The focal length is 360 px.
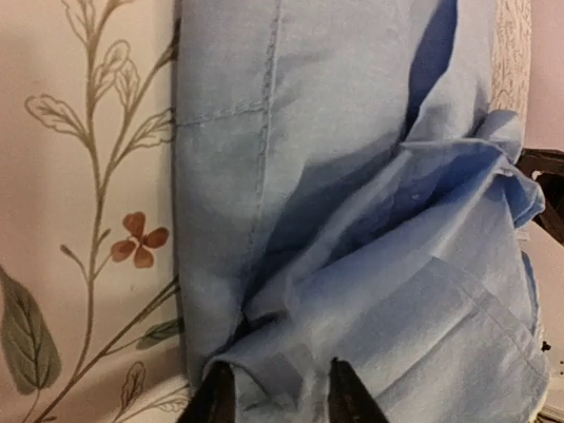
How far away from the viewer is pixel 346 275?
0.109 metres

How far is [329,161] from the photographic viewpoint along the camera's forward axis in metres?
0.107

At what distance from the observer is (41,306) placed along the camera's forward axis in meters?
0.064

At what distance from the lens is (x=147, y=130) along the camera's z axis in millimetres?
73

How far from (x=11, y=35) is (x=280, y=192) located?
7.3cm

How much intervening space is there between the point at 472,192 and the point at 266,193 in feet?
0.335

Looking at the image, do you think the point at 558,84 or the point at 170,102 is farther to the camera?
the point at 558,84

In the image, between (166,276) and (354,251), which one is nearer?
(166,276)

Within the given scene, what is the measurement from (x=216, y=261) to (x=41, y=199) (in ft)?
0.146

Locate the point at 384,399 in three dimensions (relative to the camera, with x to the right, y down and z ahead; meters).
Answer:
(0.035, 0.065, 0.110)

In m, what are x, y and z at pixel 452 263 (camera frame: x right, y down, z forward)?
(0.070, 0.022, 0.136)

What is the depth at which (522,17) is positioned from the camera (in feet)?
1.296

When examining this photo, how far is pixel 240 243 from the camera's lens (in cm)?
9.1

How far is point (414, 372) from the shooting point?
11.4 cm

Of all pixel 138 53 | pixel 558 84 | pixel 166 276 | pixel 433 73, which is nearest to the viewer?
pixel 138 53

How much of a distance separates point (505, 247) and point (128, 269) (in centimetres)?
16.8

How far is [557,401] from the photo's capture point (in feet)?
1.904

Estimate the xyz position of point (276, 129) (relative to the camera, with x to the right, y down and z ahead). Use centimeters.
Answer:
(-0.1, -2.0, 8.6)

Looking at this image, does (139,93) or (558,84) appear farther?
(558,84)

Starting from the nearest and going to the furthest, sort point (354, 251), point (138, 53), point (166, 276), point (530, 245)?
point (138, 53)
point (166, 276)
point (354, 251)
point (530, 245)

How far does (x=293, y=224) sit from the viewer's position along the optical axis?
0.104 metres

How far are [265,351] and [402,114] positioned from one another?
0.315 ft
